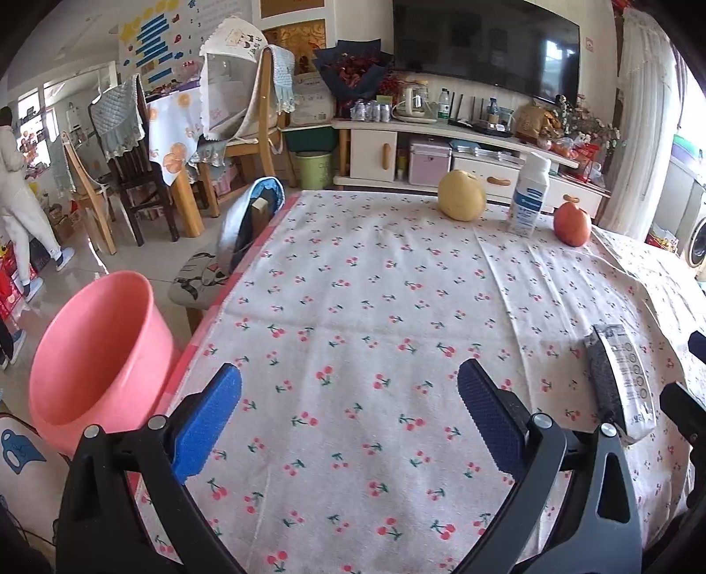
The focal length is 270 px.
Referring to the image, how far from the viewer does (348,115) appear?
4.012ft

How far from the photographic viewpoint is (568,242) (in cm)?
34.8

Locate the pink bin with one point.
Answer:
(95, 353)

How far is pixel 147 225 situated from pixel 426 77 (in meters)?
2.02

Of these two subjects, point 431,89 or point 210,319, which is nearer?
point 210,319

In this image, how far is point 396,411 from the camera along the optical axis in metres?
0.18

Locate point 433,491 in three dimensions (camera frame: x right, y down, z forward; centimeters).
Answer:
(5.6, 13.6, 13.7)

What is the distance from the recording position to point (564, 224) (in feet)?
1.12

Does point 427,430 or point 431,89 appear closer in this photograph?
point 427,430

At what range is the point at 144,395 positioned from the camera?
0.17m

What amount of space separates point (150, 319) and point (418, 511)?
0.26m

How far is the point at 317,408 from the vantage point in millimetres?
188

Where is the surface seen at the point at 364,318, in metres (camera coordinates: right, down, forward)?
(0.015, 0.028, 0.254)

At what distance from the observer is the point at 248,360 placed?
0.721 feet

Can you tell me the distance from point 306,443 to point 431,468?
90 mm

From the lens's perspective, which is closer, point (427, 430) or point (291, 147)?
point (427, 430)

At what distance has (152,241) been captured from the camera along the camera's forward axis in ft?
4.28

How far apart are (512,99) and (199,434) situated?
6.319ft
